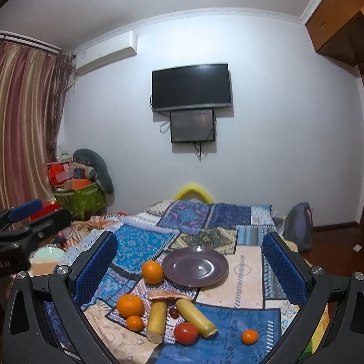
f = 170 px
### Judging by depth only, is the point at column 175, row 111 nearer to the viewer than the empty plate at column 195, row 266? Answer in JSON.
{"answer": false}

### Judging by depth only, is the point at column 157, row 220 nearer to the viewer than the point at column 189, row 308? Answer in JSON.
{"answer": false}

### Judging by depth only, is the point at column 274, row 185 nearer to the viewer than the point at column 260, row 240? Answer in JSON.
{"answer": false}

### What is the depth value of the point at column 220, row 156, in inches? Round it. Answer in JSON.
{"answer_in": 60}

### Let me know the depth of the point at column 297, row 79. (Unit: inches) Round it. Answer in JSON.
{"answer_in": 47}

